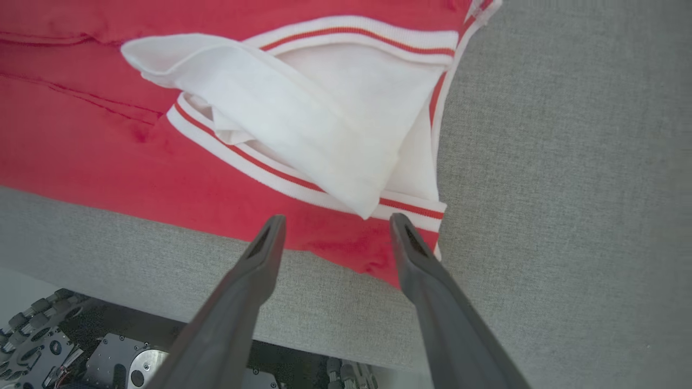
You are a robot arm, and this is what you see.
[INFO] pixel column 74, row 142 depth estimate: 15.4 centimetres
[INFO] pixel column 509, row 187 depth estimate: 14.8 centimetres
[INFO] pixel column 602, row 297 depth estimate: 15.2 centimetres
[INFO] pixel column 388, row 167 depth estimate: 13.1 centimetres
[INFO] pixel column 565, row 21 depth estimate: 14.0 centimetres
[INFO] pixel column 120, row 237 depth estimate: 17.6 centimetres
